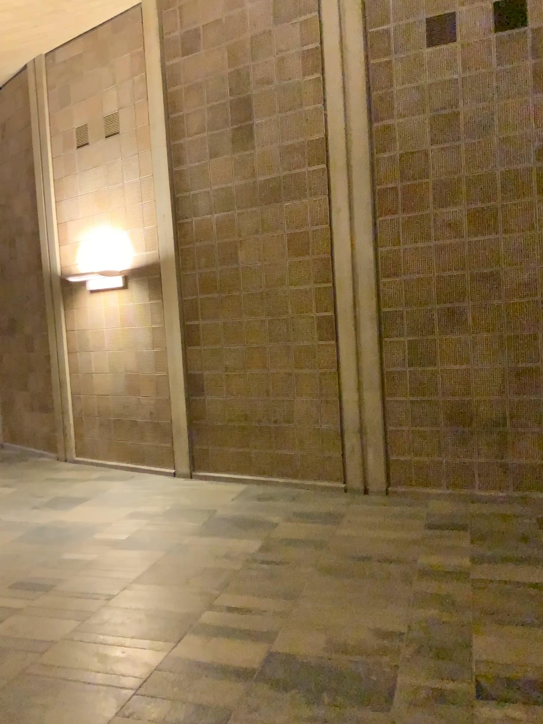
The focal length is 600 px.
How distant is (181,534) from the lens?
171 inches

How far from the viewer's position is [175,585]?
3.51 m

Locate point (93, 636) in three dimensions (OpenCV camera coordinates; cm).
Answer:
(-88, 140, 298)

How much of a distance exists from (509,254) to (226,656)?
3.53 meters

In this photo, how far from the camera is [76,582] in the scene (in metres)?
3.62

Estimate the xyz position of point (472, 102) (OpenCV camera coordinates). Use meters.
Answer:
(1.58, -1.98, 4.71)

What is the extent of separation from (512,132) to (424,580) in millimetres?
3338

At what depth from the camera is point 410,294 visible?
16.3 feet

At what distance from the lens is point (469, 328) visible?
4.80m

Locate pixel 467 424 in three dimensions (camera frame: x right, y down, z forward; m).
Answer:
(1.59, 0.57, 4.86)

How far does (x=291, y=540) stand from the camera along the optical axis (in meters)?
4.14

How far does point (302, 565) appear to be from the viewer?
3705 mm

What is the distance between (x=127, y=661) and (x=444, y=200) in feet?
12.9

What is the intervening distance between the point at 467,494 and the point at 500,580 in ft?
5.11

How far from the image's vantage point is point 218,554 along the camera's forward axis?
156 inches

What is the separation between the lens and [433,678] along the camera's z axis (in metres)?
2.48

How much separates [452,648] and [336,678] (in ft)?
1.88
